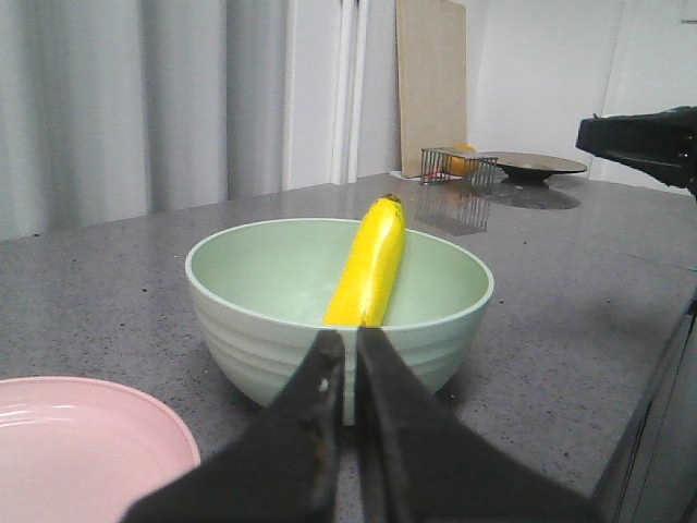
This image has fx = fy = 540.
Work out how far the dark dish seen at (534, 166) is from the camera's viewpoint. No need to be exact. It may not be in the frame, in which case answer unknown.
1.21 m
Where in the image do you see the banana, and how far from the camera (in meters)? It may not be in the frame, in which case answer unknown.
(370, 267), 0.38 m
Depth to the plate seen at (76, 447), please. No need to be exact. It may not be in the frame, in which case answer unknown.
0.29 m
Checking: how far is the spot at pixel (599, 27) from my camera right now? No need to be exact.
1.14 m
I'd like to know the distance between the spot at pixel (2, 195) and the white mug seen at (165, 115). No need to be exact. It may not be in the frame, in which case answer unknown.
unknown
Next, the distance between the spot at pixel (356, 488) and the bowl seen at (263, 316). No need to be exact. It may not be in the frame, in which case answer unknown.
0.11 m
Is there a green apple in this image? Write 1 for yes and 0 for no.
0
